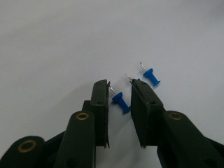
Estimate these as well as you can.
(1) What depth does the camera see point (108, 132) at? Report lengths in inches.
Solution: 4.1
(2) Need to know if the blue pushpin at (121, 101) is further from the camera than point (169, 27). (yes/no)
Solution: No
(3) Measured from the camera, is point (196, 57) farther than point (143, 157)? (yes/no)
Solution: Yes
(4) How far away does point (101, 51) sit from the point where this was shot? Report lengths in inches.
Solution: 5.3
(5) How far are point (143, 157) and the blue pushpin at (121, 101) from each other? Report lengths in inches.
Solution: 1.5
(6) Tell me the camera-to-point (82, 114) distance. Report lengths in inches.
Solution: 2.8
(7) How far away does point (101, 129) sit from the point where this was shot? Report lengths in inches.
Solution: 2.9
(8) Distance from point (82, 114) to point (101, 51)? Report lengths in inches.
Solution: 3.1
